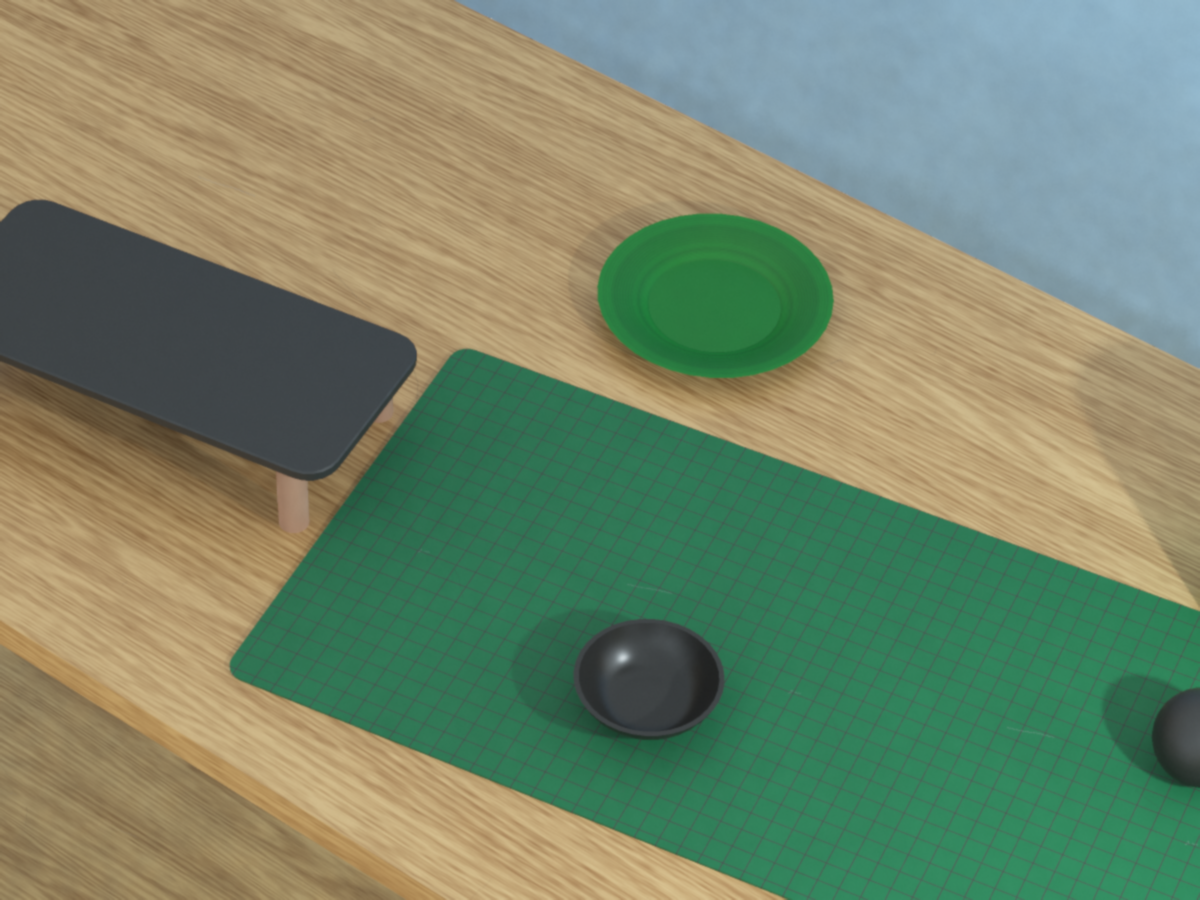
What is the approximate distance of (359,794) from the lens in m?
1.891

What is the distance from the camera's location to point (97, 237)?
82.89 inches

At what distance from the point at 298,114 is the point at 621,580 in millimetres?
471

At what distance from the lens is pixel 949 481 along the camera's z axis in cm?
206.9

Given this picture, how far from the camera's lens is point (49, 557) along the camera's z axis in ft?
6.580

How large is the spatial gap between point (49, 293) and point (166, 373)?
0.103 meters

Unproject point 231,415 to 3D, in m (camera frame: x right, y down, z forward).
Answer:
(-0.220, -0.021, 2.003)

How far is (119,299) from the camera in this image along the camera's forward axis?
2.068m

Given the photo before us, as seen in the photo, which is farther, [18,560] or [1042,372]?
[1042,372]

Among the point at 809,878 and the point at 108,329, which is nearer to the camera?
the point at 809,878

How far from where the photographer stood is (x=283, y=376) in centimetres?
202.6

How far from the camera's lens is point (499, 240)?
2.206m

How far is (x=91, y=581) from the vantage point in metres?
1.994

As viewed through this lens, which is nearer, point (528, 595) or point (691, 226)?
point (528, 595)

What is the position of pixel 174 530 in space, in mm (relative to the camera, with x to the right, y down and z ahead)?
(-257, 49, 2023)

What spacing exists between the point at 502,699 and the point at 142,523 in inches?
10.13

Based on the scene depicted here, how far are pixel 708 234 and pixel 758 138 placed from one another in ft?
1.720

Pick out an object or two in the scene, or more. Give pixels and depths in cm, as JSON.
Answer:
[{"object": "plate", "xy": [715, 295], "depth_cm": 217.0}]
